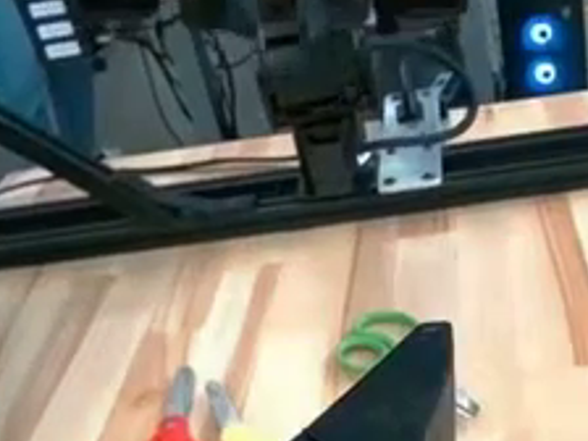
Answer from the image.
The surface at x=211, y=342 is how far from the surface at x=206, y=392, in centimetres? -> 5.3 centimeters
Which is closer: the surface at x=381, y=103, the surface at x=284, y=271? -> the surface at x=284, y=271
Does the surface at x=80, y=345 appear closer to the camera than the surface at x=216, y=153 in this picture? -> yep
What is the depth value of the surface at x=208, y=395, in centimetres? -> 54.1 centimeters
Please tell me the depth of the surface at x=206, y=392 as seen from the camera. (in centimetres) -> 54.1 centimeters
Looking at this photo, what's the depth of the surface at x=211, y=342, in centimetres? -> 58.8 centimeters
